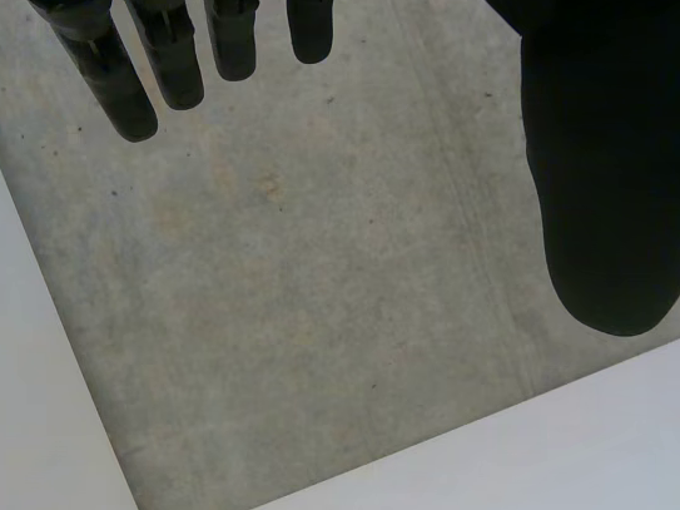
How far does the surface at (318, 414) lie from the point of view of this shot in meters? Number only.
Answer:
0.686
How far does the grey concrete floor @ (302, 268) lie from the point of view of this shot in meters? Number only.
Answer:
0.671
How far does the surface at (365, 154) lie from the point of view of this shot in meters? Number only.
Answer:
0.670
